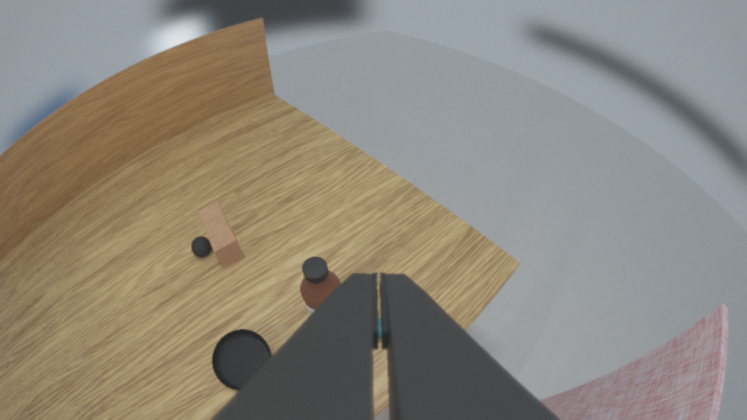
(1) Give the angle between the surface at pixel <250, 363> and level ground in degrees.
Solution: approximately 0°
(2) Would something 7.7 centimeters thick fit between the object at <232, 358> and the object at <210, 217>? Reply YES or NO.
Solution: YES
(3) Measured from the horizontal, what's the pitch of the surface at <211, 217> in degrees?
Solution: approximately 0°
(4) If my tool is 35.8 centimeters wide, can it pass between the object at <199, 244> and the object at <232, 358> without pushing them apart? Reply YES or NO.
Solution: NO
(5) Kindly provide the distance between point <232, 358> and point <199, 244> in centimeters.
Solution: approximately 22.9 centimeters
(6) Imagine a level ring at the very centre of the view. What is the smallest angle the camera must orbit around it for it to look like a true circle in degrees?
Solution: approximately 43°
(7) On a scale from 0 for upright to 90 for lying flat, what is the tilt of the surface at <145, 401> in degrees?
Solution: approximately 90°
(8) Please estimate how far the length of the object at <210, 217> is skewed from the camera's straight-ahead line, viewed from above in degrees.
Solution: approximately 39°
